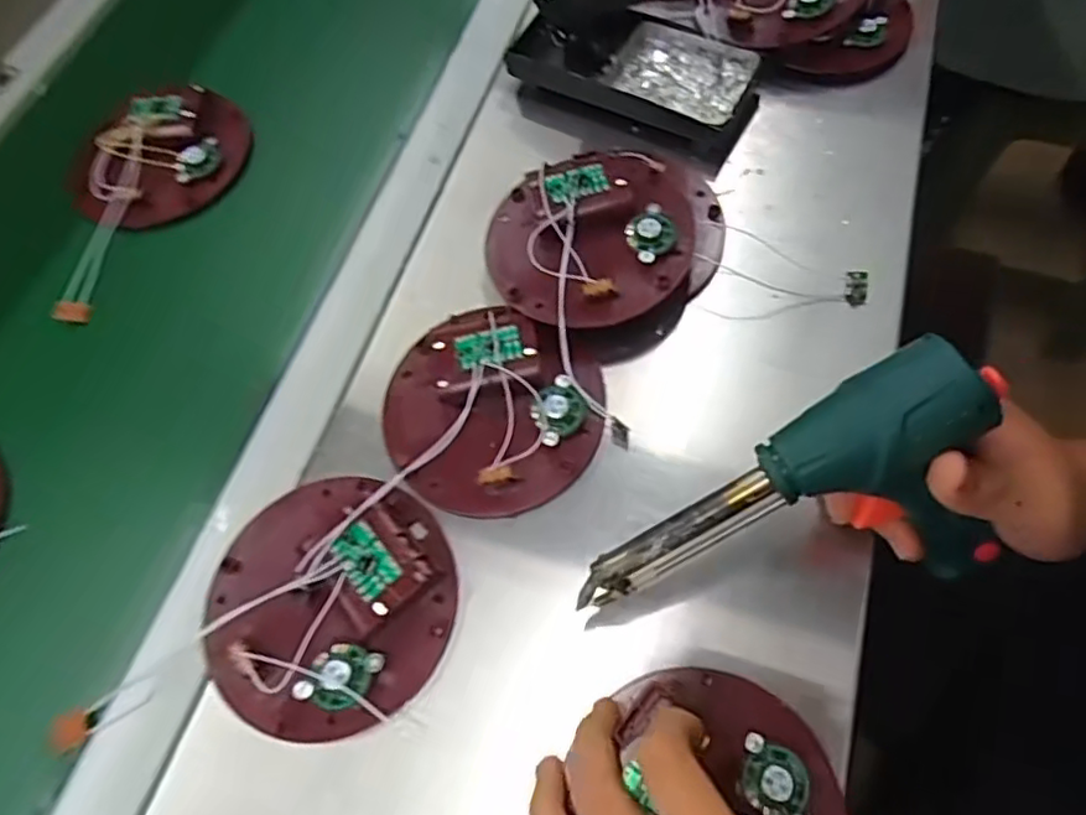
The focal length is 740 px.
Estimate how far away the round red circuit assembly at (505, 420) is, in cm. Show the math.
Edge pixels: (381, 416), (605, 416)
True size ≈ 12.3 cm
Apparent size = 605 - 381 = 224 px
Distance from the camera = focal length * true size / apparent size = 740 * 12.3 / 224 = 40.6 cm
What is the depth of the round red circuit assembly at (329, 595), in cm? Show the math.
Edge pixels: (329, 478), (329, 743)
True size ≈ 12.9 cm
Apparent size = 743 - 478 = 265 px
Distance from the camera = focal length * true size / apparent size = 740 * 12.9 / 265 = 36.0 cm
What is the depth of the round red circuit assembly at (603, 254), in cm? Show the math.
Edge pixels: (484, 240), (696, 240)
True size ≈ 12.5 cm
Apparent size = 696 - 484 = 212 px
Distance from the camera = focal length * true size / apparent size = 740 * 12.5 / 212 = 43.6 cm
